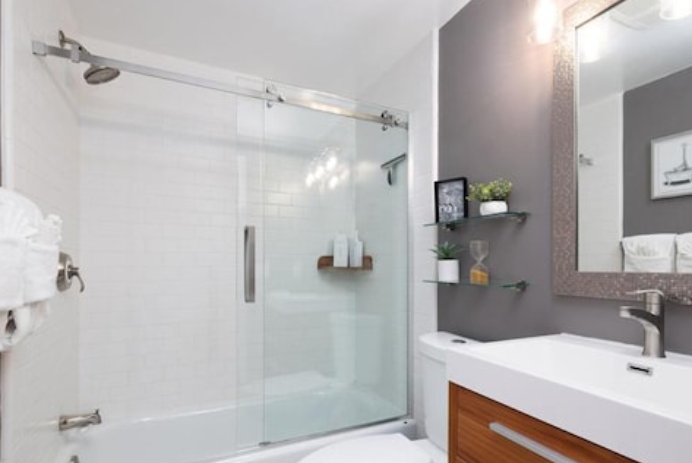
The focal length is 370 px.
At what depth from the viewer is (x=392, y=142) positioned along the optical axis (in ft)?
7.42

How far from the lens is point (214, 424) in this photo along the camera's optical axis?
2319 millimetres

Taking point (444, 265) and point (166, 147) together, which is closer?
point (444, 265)

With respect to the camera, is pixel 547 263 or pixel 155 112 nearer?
pixel 547 263

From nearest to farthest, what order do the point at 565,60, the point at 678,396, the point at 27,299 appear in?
1. the point at 678,396
2. the point at 27,299
3. the point at 565,60

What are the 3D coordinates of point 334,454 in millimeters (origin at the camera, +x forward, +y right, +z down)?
(1323, -38, 829)

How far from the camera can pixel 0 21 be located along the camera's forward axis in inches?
52.7

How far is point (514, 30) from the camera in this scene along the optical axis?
1.57 m

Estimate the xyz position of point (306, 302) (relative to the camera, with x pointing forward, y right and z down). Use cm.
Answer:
(209, -21, 41)

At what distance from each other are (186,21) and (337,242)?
1.41 meters

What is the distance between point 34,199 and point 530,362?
1886mm

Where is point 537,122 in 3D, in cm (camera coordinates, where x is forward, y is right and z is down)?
(142, 75, -42)

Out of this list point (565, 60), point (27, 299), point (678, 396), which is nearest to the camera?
point (678, 396)

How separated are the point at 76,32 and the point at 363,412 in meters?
2.59

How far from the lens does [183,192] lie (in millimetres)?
2504

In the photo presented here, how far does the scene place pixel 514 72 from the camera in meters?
1.55

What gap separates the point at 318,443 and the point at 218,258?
4.40 feet

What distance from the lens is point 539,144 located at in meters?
1.41

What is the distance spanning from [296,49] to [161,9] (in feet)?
2.28

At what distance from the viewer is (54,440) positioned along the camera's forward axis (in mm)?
1714

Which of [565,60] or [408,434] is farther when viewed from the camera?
[408,434]

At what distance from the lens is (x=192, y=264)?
97.5 inches

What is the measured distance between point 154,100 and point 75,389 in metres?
1.72
